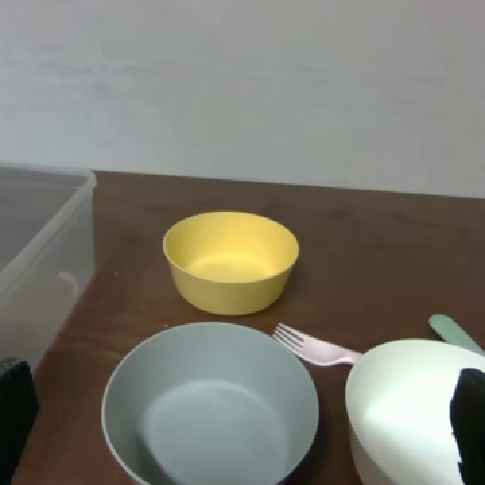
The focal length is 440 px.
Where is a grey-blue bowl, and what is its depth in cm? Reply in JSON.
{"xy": [210, 403], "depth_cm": 29.2}
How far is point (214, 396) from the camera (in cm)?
29.8
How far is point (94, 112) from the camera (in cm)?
56.5
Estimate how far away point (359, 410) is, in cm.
28.4
